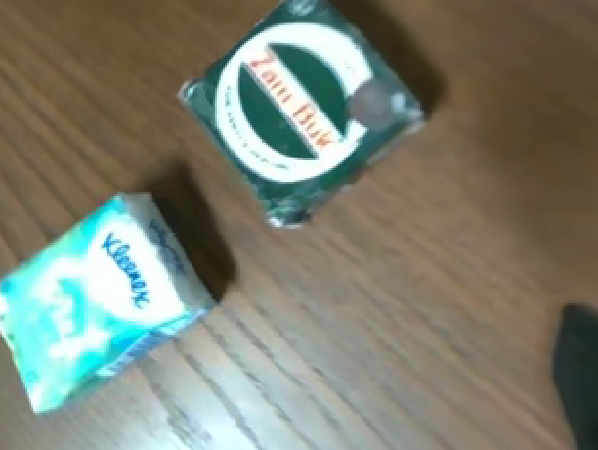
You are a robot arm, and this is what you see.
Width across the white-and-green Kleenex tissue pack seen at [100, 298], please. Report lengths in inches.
2.0 in.
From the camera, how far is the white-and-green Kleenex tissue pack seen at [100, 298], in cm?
22.5 cm.
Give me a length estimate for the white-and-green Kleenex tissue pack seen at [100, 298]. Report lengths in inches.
2.9 in.
